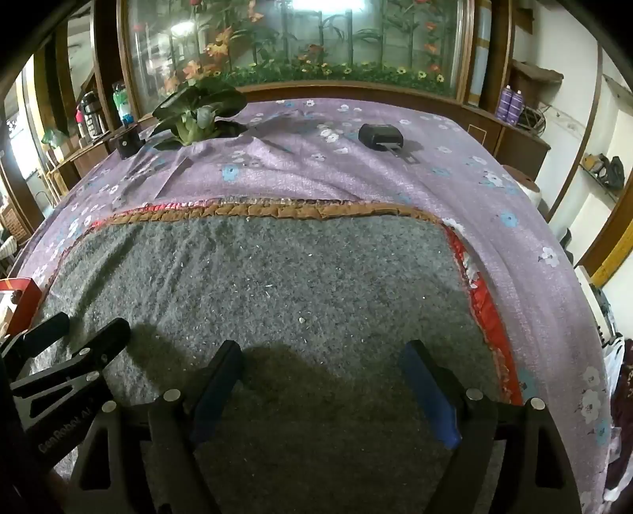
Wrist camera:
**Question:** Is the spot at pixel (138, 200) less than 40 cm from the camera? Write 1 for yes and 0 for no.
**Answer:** 1

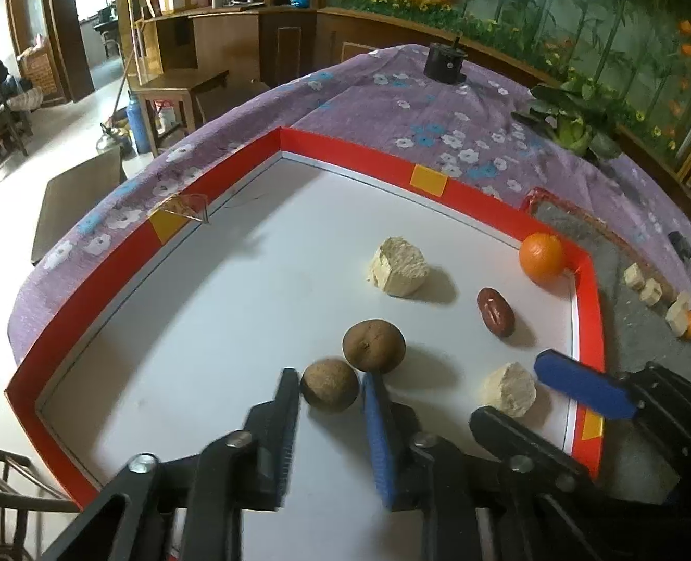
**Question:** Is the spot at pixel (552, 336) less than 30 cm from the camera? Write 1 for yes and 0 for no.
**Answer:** 1

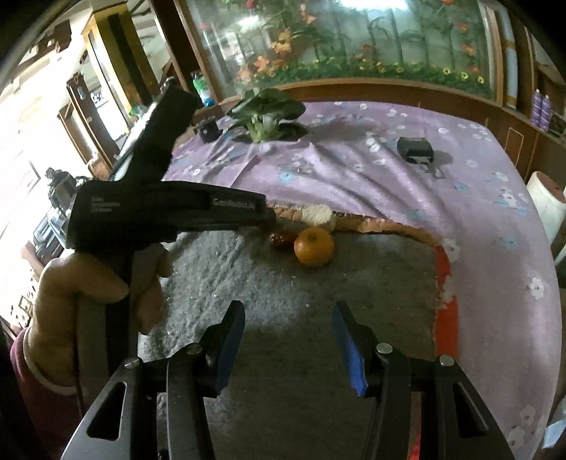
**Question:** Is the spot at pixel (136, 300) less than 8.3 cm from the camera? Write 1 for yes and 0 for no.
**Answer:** 0

